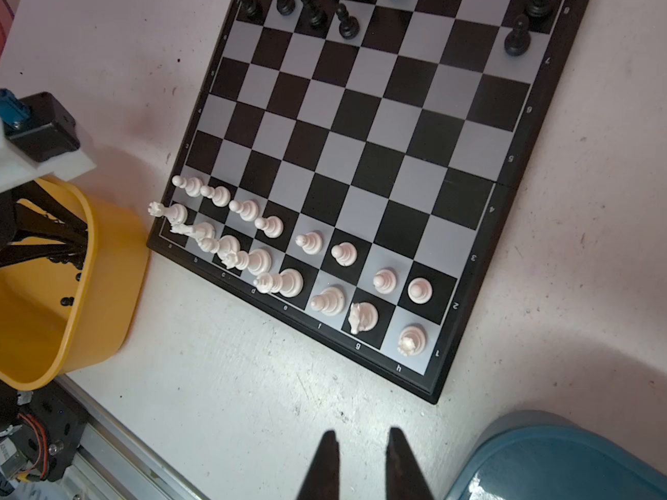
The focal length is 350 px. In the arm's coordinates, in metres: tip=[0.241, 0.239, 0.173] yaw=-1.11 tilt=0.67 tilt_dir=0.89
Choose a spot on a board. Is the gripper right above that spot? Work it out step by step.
Board: pixel (374, 135)
Going straight down, the gripper lands at: (424, 360)
Error right in the picture ≈ -0.031 m
Error up in the picture ≈ 0.152 m
Picture right, in the arm's axes = (cos(yaw), sin(yaw)) = (cos(-1.11), sin(-1.11)) = (0.445, -0.896)
Picture up, in the arm's axes = (-sin(yaw), cos(yaw)) = (0.896, 0.445)
Move = error right × picture right + error up × picture up = -0.031 × (0.445, -0.896) + 0.152 × (0.896, 0.445) = (0.122, 0.095) m
New position = tip + move = (0.241, 0.239) + (0.122, 0.095) = (0.363, 0.334) m
Length of the move = √(0.122² + 0.095²) = 0.155 m
Lined up (within 0.02 m)? 0.155 ≥ 0.02, so no
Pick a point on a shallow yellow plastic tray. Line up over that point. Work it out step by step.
Shallow yellow plastic tray: pixel (32, 339)
Going straight down, the gripper lands at: (424, 360)
Error right in the picture ≈ -0.389 m
Error up in the picture ≈ 0.006 m
Picture right, in the arm's axes = (cos(yaw), sin(yaw)) = (cos(-1.11), sin(-1.11)) = (0.445, -0.896)
Picture up, in the arm's axes = (-sin(yaw), cos(yaw)) = (0.896, 0.445)
Move = error right × picture right + error up × picture up = -0.389 × (0.445, -0.896) + 0.006 × (0.896, 0.445) = (-0.168, 0.351) m
New position = tip + move = (0.241, 0.239) + (-0.168, 0.351) = (0.073, 0.590) m
Length of the move = √((-0.168)² + 0.351²) = 0.389 m
Lined up already (within 0.02 m)? 0.389 ≥ 0.02, so no
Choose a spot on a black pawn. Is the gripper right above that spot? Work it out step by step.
Black pawn: pixel (518, 39)
Going straight down, the gripper lands at: (424, 360)
Error right in the picture ≈ 0.069 m
Error up in the picture ≈ 0.193 m
Picture right, in the arm's axes = (cos(yaw), sin(yaw)) = (cos(-1.11), sin(-1.11)) = (0.445, -0.896)
Picture up, in the arm's axes = (-sin(yaw), cos(yaw)) = (0.896, 0.445)
Move = error right × picture right + error up × picture up = 0.069 × (0.445, -0.896) + 0.193 × (0.896, 0.445) = (0.204, 0.024) m
New position = tip + move = (0.241, 0.239) + (0.204, 0.024) = (0.445, 0.263) m
Length of the move = √(0.204² + 0.024²) = 0.205 m
Lined up (within 0.02 m)? 0.205 ≥ 0.02, so no
